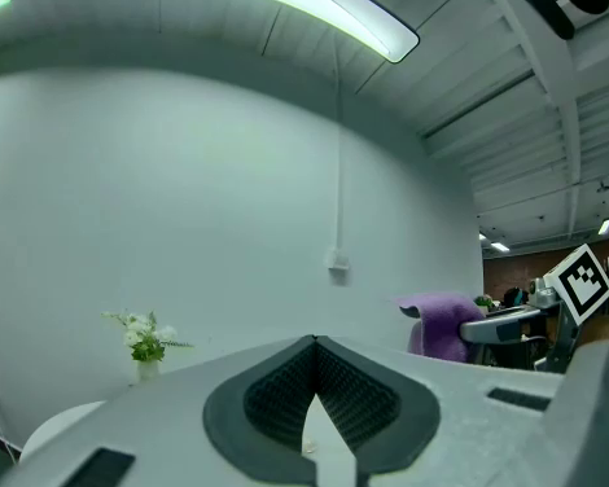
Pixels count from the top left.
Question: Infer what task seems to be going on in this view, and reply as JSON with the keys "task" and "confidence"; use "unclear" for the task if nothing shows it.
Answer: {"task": "unclear", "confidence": "low"}

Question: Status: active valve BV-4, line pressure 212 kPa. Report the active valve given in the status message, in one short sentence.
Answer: The active valve is BV-4.

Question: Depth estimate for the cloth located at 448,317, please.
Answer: Relative to the camera, the cloth located at 448,317 sits at a depth of 0.200 m.

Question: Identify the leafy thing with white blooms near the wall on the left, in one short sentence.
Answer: It is a bunch of white flowers with green leaves in a small vase.

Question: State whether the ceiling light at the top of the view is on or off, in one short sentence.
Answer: The ceiling light is on.

